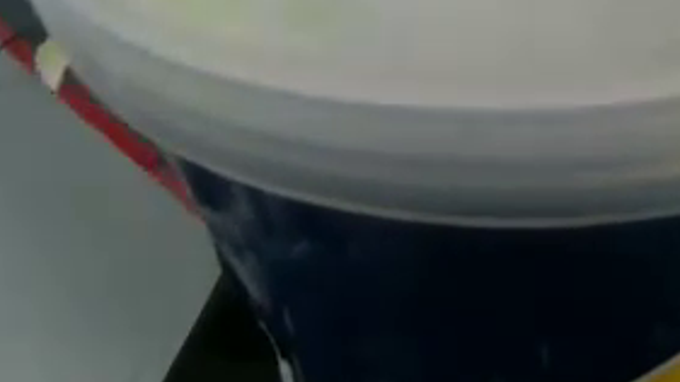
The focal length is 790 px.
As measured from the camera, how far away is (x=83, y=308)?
128.8cm

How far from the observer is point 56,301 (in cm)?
130.5

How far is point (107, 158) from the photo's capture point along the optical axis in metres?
1.400

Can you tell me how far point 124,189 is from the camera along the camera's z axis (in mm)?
1365

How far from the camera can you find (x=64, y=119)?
1460 millimetres

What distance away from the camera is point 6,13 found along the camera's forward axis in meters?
1.504

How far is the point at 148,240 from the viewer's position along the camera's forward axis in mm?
1310

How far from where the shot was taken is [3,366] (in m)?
1.272
